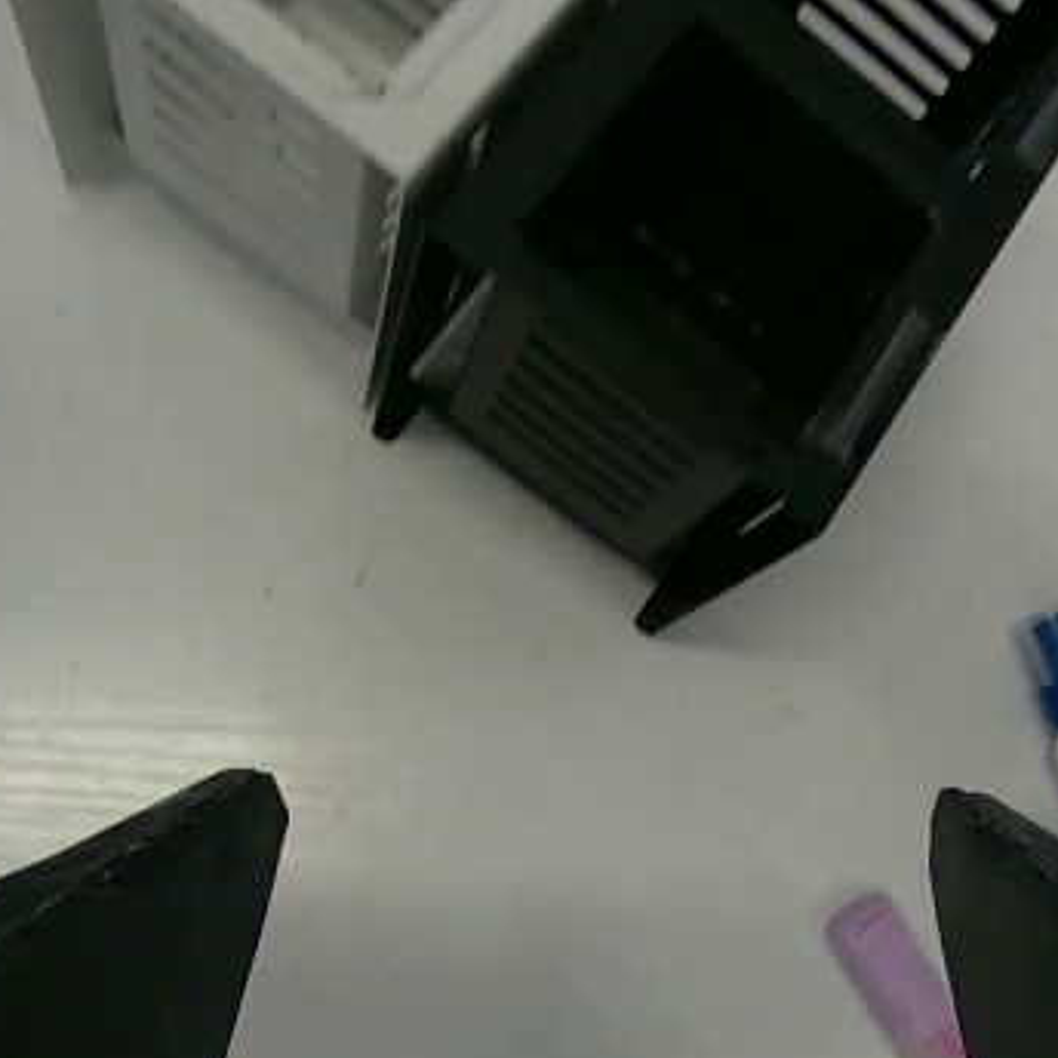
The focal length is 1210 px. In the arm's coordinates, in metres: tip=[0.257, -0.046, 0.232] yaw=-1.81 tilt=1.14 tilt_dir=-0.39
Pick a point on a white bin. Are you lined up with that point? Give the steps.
White bin: at (281, 69)
Spot straight below the gripper: (392, 892)
Error right in the image ≈ -0.047 m
Error up in the image ≈ 0.160 m
Image right, in the arm's axes = (cos(yaw), sin(yaw)) = (cos(-1.81), sin(-1.81)) = (-0.237, -0.972)
Image up, in the arm's axes = (-sin(yaw), cos(yaw)) = (0.972, -0.237)
Move = error right · image right + error up · image up = -0.047 · (-0.237, -0.972) + 0.160 · (0.972, -0.237) = (0.167, 0.008) m
Goal = tip + move = (0.257, -0.046) + (0.167, 0.008) = (0.424, -0.038) m
Length of the move = √(0.167² + 0.008²) = 0.167 m
Lined up (within 0.02 m)? 0.167 ≥ 0.02, so no
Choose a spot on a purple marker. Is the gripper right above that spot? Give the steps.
Purple marker: at (875, 945)
Spot straight below the gripper: (392, 892)
Error right in the image ≈ 0.154 m
Error up in the image ≈ -0.014 m
Image right, in the arm's axes = (cos(yaw), sin(yaw)) = (cos(-1.81), sin(-1.81)) = (-0.237, -0.972)
Image up, in the arm's axes = (-sin(yaw), cos(yaw)) = (0.972, -0.237)
Move = error right · image right + error up · image up = 0.154 · (-0.237, -0.972) + (-0.014) · (0.972, -0.237) = (-0.050, -0.146) m
Goal = tip + move = (0.257, -0.046) + (-0.050, -0.146) = (0.207, -0.192) m
Length of the move = √((-0.050)² + (-0.146)²) = 0.154 m
Lined up (within 0.02 m)? 0.154 ≥ 0.02, so no
